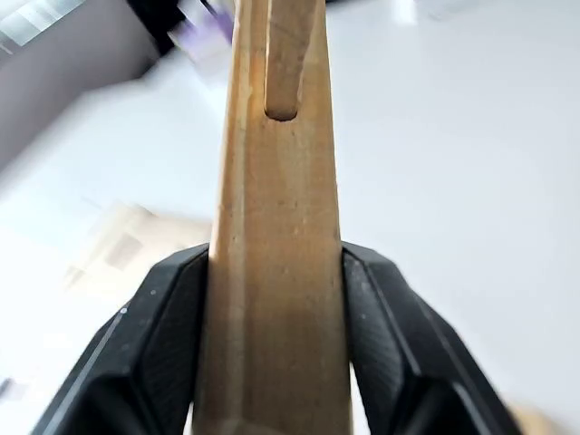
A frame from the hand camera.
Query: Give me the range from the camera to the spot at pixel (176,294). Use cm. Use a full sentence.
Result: The distance from the camera to the spot at pixel (176,294) is 6.5 centimeters.
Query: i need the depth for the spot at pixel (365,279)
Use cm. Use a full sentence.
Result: The spot at pixel (365,279) appears at a camera distance of 6.9 centimeters.
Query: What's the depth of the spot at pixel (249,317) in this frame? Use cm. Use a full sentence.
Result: The spot at pixel (249,317) is at a depth of 7.5 centimeters.
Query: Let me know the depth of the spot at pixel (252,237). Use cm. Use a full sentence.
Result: The estimated depth of the spot at pixel (252,237) from the camera is 8.3 centimeters.
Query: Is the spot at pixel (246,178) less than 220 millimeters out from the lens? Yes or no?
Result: Yes.
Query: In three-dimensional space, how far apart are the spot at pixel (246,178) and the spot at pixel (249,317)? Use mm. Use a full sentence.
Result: In the real scene, the spot at pixel (246,178) and the spot at pixel (249,317) are separated by 43 millimeters, point to point.
